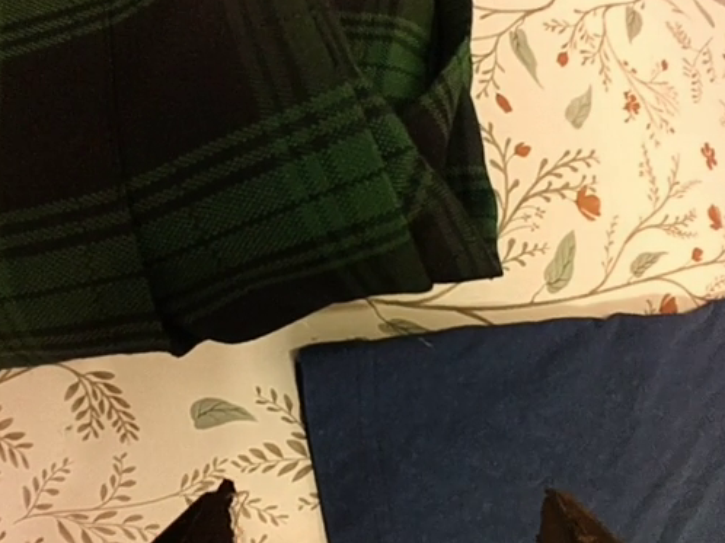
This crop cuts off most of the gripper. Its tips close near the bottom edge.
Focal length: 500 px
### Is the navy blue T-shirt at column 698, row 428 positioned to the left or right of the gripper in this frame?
right

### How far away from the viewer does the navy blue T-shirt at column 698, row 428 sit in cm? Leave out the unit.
22.9

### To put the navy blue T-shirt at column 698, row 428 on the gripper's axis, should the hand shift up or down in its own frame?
down

